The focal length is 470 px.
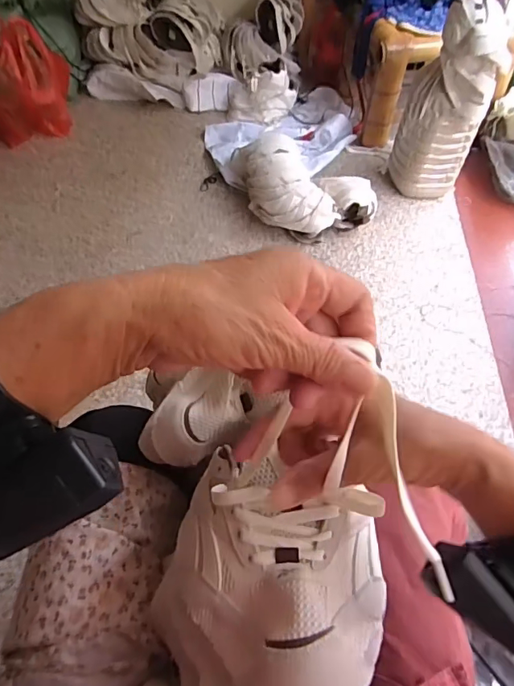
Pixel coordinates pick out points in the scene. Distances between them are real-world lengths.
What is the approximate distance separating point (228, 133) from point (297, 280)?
4.741ft

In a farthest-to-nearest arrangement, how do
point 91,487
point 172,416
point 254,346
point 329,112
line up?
point 329,112 → point 172,416 → point 254,346 → point 91,487

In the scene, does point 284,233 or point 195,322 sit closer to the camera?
point 195,322

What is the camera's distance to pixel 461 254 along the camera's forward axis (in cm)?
126.1

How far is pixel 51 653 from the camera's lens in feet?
1.180

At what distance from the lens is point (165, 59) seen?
5.438 feet

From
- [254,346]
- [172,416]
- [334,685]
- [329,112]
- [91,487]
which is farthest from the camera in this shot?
[329,112]

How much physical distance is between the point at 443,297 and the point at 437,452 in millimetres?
981

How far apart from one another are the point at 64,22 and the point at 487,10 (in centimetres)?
128.7

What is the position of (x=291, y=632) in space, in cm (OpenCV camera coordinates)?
(2.0, 16.5, 26.6)

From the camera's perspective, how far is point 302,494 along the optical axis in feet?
0.925

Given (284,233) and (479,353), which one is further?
(284,233)

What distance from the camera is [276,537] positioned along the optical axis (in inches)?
12.22

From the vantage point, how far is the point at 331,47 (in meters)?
1.667

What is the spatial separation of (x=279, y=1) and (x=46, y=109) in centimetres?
85.0

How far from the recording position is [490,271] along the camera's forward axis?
1.239 metres

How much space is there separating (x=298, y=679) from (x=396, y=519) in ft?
0.608

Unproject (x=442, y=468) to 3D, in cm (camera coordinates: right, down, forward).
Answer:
(10.5, 7.1, 26.5)

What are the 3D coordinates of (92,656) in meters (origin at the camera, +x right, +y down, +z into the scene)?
(-0.125, 0.239, 0.359)

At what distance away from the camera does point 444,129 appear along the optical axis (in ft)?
4.046

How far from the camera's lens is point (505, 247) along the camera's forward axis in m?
1.324

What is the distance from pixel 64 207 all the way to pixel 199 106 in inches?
24.91

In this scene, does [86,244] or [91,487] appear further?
[86,244]
